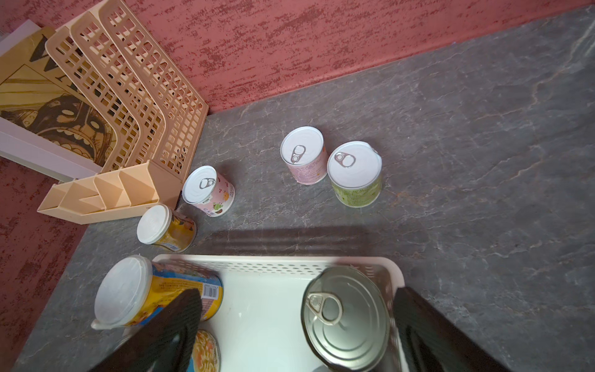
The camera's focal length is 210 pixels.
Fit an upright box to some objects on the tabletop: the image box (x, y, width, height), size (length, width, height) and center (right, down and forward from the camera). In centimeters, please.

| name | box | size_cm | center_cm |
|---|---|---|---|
| green can | [327, 141, 55, 67] | [7.6, 7.1, 6.0] | [8.9, -1.1, 32.3] |
| pink can | [182, 166, 53, 51] | [7.4, 7.1, 6.0] | [-16.6, 1.4, 40.7] |

